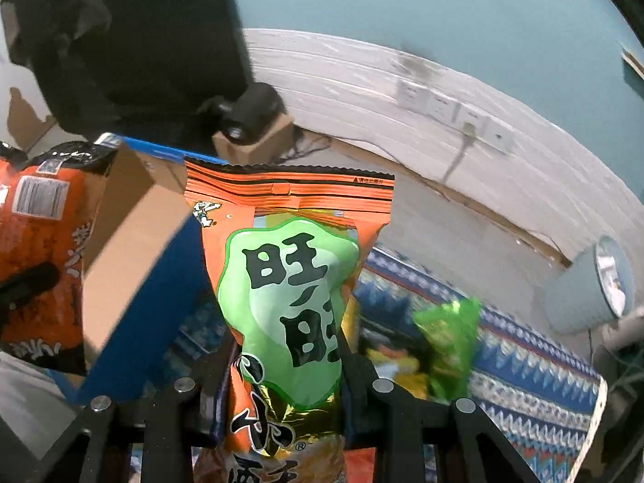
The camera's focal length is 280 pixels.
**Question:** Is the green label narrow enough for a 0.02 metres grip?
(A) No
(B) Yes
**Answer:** A

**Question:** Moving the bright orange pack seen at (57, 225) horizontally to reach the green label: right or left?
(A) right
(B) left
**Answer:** A

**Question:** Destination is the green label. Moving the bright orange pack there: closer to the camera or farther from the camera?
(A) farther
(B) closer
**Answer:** B

